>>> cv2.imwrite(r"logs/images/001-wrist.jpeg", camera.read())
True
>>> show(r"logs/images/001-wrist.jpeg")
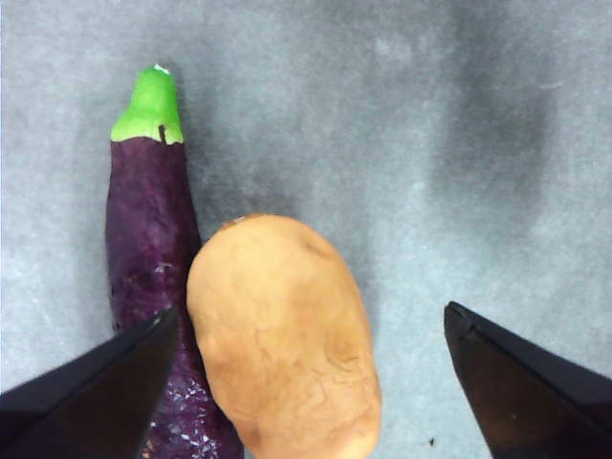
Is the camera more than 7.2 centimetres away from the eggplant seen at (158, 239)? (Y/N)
Y

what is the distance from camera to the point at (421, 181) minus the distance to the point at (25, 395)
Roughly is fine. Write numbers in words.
eleven centimetres

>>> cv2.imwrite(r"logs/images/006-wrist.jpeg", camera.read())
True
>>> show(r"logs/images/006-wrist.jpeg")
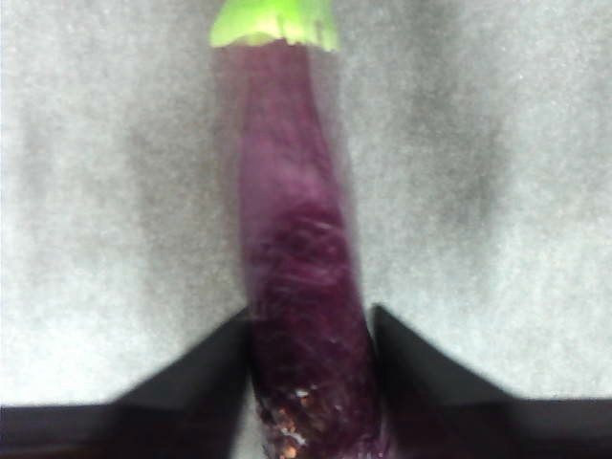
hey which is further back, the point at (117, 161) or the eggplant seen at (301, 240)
the point at (117, 161)

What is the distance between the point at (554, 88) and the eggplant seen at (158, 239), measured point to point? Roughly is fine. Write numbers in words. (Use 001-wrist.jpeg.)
eighteen centimetres

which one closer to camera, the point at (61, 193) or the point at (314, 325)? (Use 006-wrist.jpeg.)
the point at (314, 325)

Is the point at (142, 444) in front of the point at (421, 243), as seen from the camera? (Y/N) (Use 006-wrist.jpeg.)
Y

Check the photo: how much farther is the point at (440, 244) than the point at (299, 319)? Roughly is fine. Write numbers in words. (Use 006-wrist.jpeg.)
five centimetres

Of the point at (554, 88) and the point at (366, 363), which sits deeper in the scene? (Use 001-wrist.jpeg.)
the point at (554, 88)

